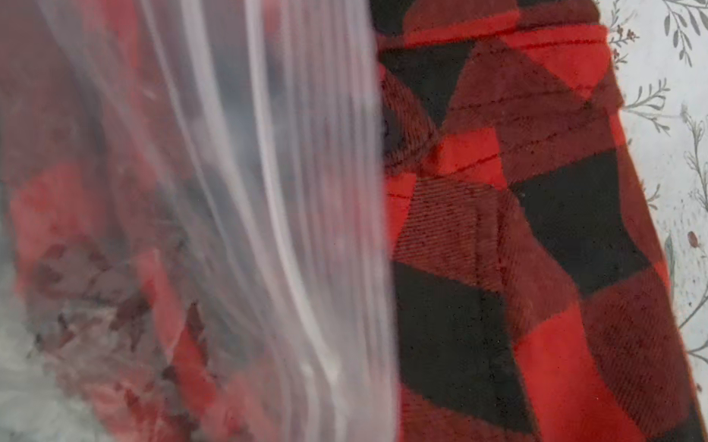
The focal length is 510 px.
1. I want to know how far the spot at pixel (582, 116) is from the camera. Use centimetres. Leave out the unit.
18.9
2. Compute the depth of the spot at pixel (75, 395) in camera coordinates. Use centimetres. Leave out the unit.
11.1
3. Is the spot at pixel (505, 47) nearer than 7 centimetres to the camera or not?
no
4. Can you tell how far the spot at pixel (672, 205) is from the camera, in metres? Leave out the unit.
0.246
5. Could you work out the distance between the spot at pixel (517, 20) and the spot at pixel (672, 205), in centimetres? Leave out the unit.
12.8
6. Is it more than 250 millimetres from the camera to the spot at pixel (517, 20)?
no
